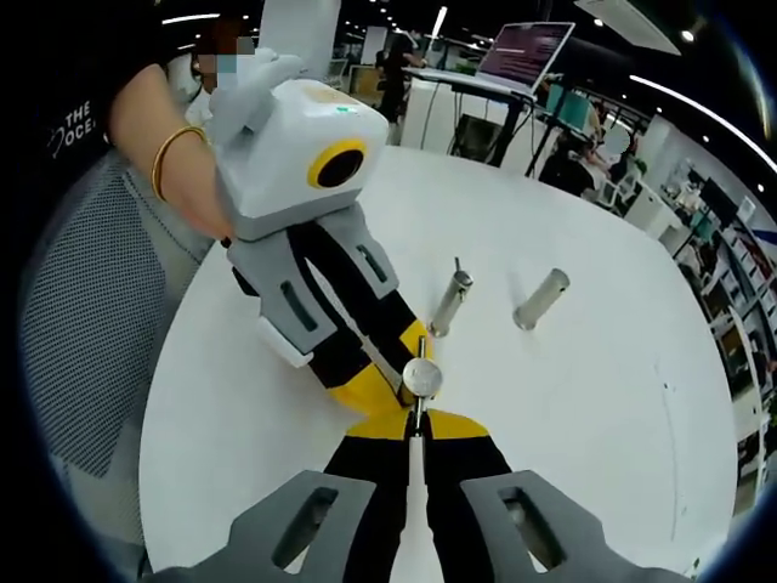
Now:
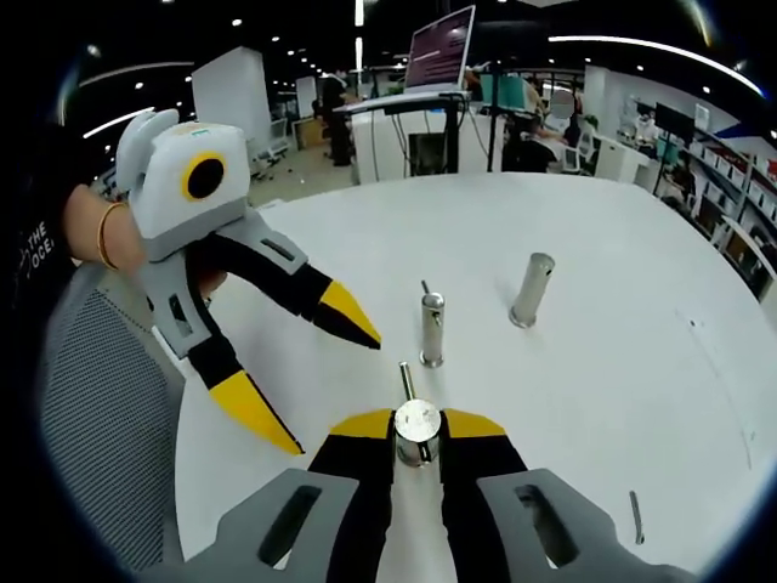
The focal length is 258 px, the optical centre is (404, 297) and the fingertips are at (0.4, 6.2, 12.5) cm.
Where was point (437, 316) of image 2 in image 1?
[462, 292]
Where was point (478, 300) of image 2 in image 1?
[492, 291]
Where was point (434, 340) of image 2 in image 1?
[446, 313]
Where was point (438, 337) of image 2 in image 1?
[452, 311]
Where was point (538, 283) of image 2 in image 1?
[550, 296]
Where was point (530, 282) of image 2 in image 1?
[543, 292]
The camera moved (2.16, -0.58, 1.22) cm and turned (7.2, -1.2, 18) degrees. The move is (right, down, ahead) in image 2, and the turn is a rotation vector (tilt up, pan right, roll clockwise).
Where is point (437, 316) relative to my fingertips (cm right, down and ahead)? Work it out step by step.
Same point in image 1: (462, 292)
Lens distortion: small
Without the rotation = (462, 292) rotated by (-7.2, 1.2, -18) degrees = (468, 305)
Shift in x = 468 − 437 = 31 px
Pixels from centre = 468 − 404 = 64 px
Depth = (focal length × move right − pixels from centre × move ahead) / shift = (258 × 2.16 − 64 × 1.22) / 31 = (557.28 − 78.08) / 31 = 479.2 / 31 = 15.5 cm
Right of the camera = (x − centre x) × depth / focal length = (437 − 404) × 15.5 / 258 = 2.0 cm
Down from the camera = (y − centre y) × depth / focal length = (316 − 297) × 15.5 / 258 = 1.1 cm
From the fingertips = (right, down, depth) − fingertips = (2.0, 1.1, 15.5) − (0.4, 6.2, 12.5) = (1.6, -5.1, 3.0) cm
Is that point where the fingertips would close? no
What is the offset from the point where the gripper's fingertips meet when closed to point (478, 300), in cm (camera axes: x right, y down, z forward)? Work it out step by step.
Same point in image 1: (492, 291)
Lens distortion: small
Without the rotation = (492, 291) rotated by (-7.2, 1.2, -18) degrees = (497, 295)
Shift in x = 497 − 478 = 19 px
Pixels from centre = 497 − 404 = 93 px
Depth = (focal length × move right − pixels from centre × move ahead) / shift = (258 × 2.16 − 93 × 1.22) / 19 = (557.28 − 113.46) / 19 = 443.82 / 19 = 23.4 cm
Right of the camera ≈ 7.0 cm
Down from the camera ≈ 0.3 cm
From the fingertips = (right, down, depth) − fingertips = (7.0, 0.3, 23.4) − (0.4, 6.2, 12.5) = (6.6, -5.9, 10.9) cm
Is that point where the fingertips would close? no
